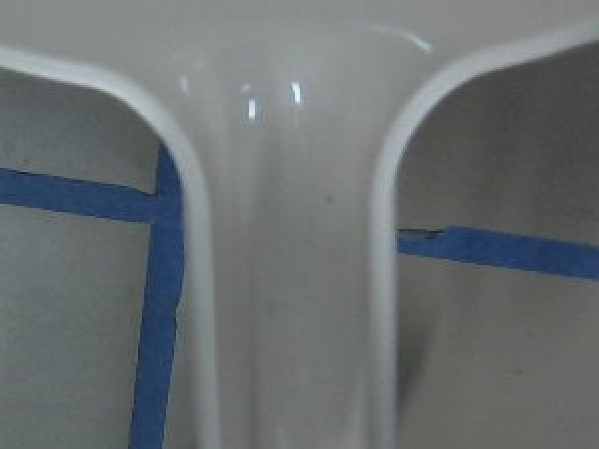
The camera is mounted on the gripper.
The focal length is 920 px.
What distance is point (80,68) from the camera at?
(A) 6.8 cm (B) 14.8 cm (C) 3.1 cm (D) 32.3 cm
(B)

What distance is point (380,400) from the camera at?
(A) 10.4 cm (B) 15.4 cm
(B)

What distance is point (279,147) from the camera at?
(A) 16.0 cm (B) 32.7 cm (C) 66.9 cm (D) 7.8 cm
(A)

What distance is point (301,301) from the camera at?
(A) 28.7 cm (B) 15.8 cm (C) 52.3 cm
(B)

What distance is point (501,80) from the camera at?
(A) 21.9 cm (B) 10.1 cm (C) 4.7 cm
(A)

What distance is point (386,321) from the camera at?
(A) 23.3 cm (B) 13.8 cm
(A)

